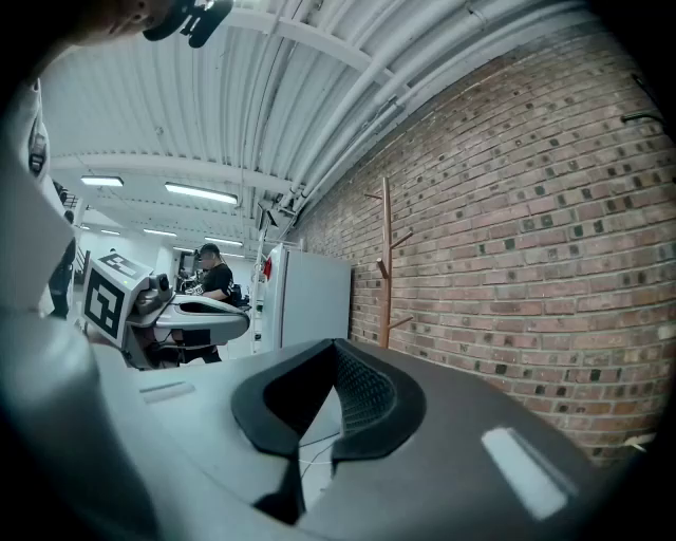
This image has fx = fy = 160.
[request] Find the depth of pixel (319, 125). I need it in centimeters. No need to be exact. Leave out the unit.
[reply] 137
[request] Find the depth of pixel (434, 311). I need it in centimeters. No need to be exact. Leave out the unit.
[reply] 66
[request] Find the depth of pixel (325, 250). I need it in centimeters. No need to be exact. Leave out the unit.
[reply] 178
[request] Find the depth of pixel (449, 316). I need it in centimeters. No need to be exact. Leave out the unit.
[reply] 60
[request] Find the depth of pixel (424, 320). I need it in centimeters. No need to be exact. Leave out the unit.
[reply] 70
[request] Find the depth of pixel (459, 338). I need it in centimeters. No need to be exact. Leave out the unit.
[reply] 54
